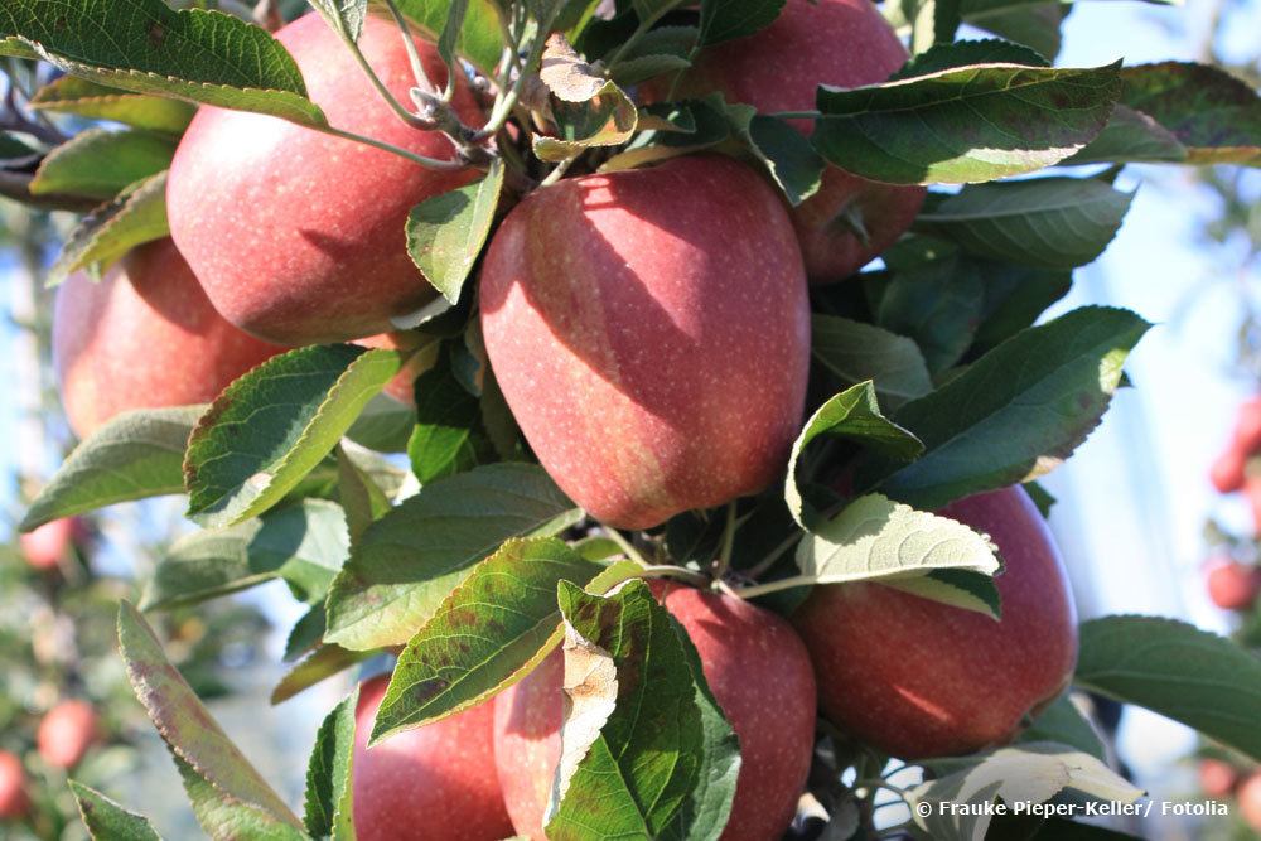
* **the red apple at (651, 336) grip opening:** 7.9 cm
* **the green leaf at (965, 121) depth:** 44.5 cm
* **distance from the leaf with brown spot at (1011, 410) to the red apple at (651, 336):** 9.6 cm
